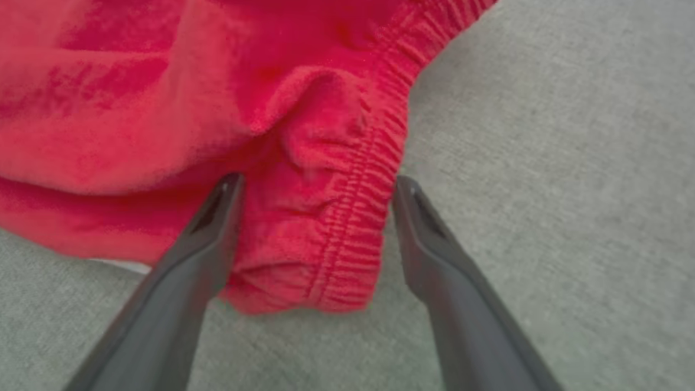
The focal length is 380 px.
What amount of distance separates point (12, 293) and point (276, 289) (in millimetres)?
94

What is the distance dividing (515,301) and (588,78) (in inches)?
3.87

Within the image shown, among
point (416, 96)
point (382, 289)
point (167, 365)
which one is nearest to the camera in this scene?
point (167, 365)

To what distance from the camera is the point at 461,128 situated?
137 mm

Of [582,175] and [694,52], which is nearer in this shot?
[582,175]

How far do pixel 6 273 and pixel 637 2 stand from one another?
0.29m

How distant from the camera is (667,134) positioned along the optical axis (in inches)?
5.29

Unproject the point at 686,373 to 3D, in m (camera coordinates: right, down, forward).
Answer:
(0.086, 0.045, 0.100)

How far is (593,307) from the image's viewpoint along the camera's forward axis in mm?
107

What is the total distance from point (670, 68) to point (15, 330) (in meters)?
0.26

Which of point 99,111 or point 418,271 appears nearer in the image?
point 418,271

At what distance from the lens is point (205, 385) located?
0.10 meters

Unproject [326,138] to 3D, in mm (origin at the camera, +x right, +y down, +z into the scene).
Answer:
(-6, -16, 101)

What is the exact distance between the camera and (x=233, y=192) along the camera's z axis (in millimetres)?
94

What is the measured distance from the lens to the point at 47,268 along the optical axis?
120 millimetres

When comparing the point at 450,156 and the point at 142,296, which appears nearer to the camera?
the point at 142,296

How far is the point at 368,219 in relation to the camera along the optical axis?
4.04 inches

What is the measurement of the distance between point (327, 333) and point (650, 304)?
0.09m

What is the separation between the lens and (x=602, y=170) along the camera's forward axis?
0.13 m

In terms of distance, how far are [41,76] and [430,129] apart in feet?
0.45

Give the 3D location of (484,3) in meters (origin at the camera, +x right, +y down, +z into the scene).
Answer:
(0.045, -0.063, 0.119)

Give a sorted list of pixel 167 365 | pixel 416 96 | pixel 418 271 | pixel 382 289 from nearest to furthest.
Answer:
1. pixel 167 365
2. pixel 418 271
3. pixel 382 289
4. pixel 416 96

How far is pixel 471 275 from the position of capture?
0.250 feet
